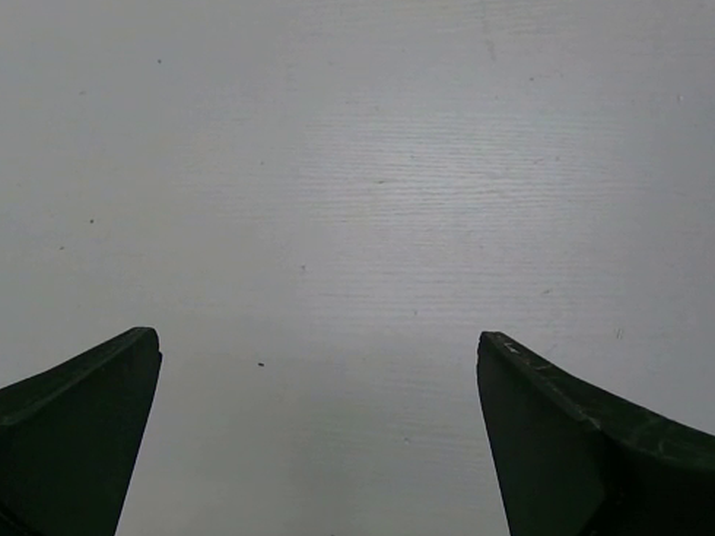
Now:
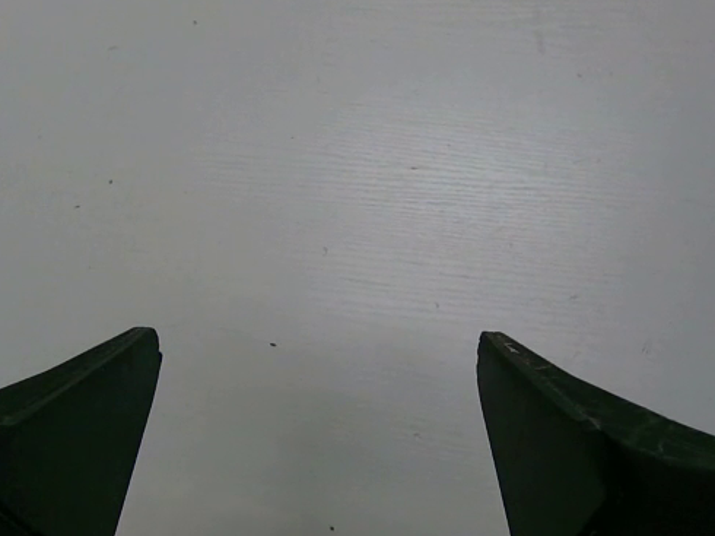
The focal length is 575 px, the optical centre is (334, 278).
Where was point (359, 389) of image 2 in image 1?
[348, 399]
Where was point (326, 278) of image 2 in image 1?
[306, 295]
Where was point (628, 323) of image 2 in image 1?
[600, 312]
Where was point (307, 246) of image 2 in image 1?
[285, 266]
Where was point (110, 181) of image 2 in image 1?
[91, 221]
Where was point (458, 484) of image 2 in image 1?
[451, 483]
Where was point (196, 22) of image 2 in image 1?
[160, 61]
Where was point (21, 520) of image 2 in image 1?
on the gripper
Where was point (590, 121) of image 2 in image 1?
[546, 122]
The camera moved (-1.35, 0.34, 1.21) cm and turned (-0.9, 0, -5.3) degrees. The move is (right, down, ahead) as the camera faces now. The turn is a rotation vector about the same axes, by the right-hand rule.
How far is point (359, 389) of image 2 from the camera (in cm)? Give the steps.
In image 1: (348, 399)
Lens distortion: small
Corrected for the turn = (348, 399) rotated by (0.9, 0, 5.3) degrees = (337, 390)
Disparity in x = 337 − 359 = -22 px
Pixels from centre = 337 − 334 = 3 px
Depth = (focal length × move right − pixels from centre × move ahead) / disparity = (575 × (-1.35) − 3 × 1.21) / (-22) = (-776.25 − 3.63) / (-22) = -779.88 / (-22) = 35.4 cm
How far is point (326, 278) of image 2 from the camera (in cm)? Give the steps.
In image 1: (306, 295)
Lens distortion: small
Corrected for the turn = (306, 295) rotated by (0.9, 0, 5.3) degrees = (305, 283)
Disparity in x = 305 − 326 = -21 px
Pixels from centre = 305 − 334 = -29 px
Depth = (focal length × move right − pixels from centre × move ahead) / disparity = (575 × (-1.35) − (-29) × 1.21) / (-21) = (-776.25 − (-35.09)) / (-21) = -741.16 / (-21) = 35.3 cm
